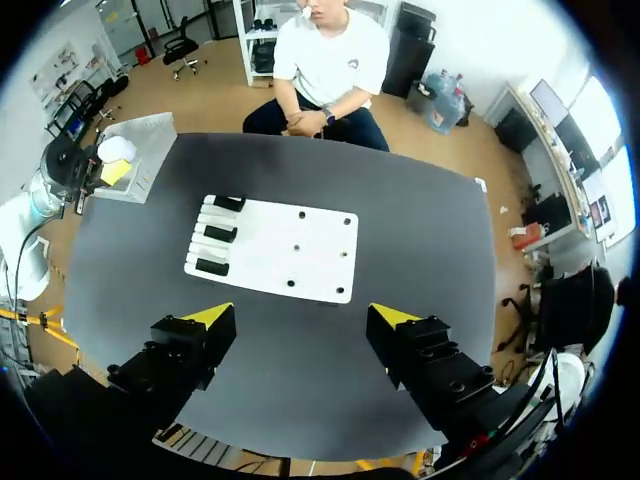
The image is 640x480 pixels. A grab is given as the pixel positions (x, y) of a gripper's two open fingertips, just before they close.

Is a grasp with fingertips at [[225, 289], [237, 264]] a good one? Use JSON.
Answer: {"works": false, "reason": "slips"}

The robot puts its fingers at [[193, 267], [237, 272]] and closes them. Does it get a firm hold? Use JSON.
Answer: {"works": true}

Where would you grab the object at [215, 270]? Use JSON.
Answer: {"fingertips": [[212, 280], [217, 256]]}

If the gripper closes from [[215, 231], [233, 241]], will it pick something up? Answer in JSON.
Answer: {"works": false, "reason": "too_narrow"}

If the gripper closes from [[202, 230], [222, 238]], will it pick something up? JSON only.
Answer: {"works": false, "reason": "finger_hits_object"}

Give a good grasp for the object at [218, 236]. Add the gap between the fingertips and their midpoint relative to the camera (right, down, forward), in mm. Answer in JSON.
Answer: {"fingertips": [[221, 247], [226, 225]], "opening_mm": 41, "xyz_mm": [-148, 6, 352]}

